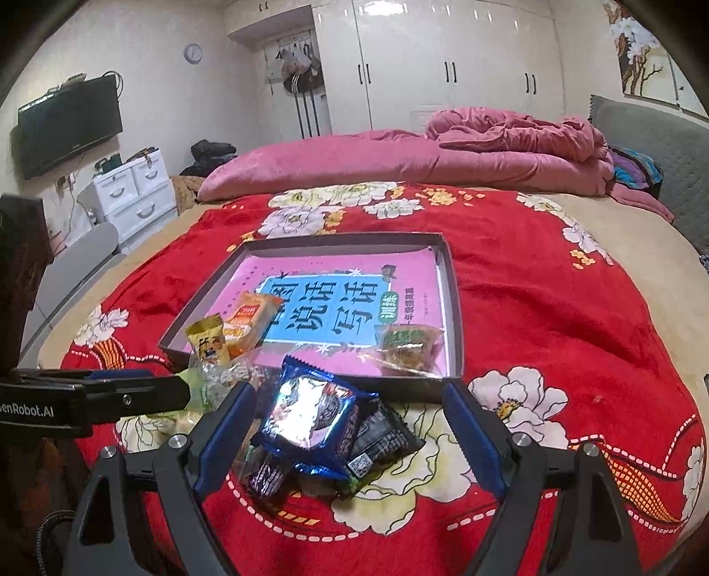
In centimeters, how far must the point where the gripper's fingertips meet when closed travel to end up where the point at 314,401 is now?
4.8

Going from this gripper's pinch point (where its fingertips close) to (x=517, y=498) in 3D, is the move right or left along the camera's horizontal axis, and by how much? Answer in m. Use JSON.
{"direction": "right", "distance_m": 0.042}

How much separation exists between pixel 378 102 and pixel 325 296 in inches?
102.63

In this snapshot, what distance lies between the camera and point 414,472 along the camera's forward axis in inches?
6.15

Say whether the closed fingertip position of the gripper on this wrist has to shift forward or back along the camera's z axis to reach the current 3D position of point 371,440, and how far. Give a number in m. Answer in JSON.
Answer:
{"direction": "forward", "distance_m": 0.035}

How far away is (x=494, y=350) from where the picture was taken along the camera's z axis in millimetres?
224

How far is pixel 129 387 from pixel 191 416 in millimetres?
100

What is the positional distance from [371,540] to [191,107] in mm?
2868

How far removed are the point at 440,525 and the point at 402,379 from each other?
4.23 inches

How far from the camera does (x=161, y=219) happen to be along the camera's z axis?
132.9 cm

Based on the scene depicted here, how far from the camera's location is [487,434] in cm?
7.5

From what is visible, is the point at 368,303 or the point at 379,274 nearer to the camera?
the point at 368,303

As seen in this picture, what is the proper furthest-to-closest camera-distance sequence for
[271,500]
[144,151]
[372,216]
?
1. [144,151]
2. [372,216]
3. [271,500]

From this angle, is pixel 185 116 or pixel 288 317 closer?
pixel 288 317

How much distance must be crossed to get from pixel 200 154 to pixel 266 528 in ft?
8.375

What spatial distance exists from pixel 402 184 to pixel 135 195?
1.521 meters

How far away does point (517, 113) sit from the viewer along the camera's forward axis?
642mm

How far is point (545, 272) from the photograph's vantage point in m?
0.280

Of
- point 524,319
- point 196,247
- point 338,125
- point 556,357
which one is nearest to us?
point 556,357

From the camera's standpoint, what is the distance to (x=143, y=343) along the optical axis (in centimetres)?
27.7

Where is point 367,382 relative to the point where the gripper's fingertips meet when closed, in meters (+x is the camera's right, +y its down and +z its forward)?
(0.011, 0.017, 0.066)

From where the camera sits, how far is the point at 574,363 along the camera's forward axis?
191mm

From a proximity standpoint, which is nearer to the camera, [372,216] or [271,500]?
[271,500]

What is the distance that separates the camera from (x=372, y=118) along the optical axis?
2.149 metres

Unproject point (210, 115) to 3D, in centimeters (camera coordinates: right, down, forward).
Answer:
(-136.7, -188.2, 187.1)

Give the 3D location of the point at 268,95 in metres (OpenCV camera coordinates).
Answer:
(-1.042, -2.713, 2.522)

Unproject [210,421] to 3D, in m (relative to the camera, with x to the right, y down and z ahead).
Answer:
(-0.050, 0.039, 0.082)
